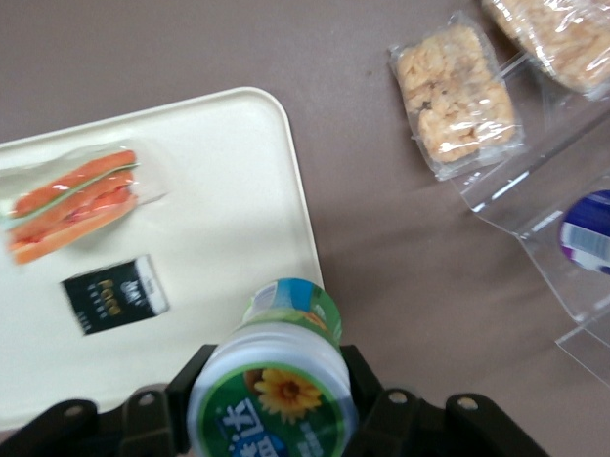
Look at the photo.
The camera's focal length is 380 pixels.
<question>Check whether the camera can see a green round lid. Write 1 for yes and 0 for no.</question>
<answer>1</answer>
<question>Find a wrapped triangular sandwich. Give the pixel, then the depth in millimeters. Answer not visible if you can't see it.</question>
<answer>(72,203), 275 mm</answer>
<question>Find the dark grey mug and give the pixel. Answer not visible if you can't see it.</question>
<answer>not visible</answer>
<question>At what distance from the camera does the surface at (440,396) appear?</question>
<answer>around 367 mm</answer>
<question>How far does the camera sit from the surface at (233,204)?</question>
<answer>around 335 mm</answer>
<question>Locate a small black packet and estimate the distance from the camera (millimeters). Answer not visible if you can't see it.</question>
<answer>(114,294), 325 mm</answer>
